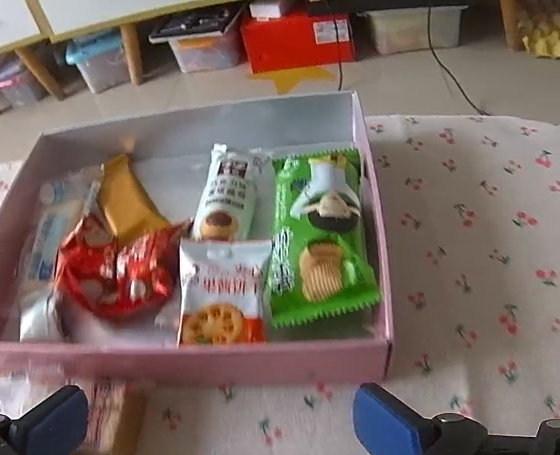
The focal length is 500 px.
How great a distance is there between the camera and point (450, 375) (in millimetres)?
242

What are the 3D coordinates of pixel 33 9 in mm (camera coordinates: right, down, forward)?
(-529, -501, 936)

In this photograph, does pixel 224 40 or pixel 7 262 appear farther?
pixel 224 40

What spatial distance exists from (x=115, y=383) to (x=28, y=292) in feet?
0.329

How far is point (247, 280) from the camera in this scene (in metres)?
0.259

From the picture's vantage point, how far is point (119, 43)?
106.0 cm

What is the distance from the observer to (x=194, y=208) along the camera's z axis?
1.143ft

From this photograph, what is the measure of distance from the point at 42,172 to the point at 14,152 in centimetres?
83.8

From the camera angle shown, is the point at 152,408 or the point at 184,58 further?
the point at 184,58

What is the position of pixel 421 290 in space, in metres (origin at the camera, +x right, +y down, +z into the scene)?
(0.082, 0.035, 0.279)

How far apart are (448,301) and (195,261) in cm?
14.3

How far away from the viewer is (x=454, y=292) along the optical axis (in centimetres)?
27.5

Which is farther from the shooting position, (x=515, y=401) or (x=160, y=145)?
(x=160, y=145)

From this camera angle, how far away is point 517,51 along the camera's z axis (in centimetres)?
99.4

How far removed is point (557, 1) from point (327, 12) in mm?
632

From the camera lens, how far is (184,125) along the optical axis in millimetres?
365

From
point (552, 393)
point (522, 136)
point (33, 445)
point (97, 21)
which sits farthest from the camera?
point (97, 21)

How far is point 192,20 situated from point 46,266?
85.1 centimetres

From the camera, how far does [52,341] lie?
262 millimetres

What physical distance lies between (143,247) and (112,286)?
2.9 cm

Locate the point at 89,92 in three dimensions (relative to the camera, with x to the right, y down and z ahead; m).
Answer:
(-0.472, -0.350, 1.165)

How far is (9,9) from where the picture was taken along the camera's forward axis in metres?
0.930

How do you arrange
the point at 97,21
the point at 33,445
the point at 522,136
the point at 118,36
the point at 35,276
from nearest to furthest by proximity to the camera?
1. the point at 33,445
2. the point at 35,276
3. the point at 522,136
4. the point at 97,21
5. the point at 118,36
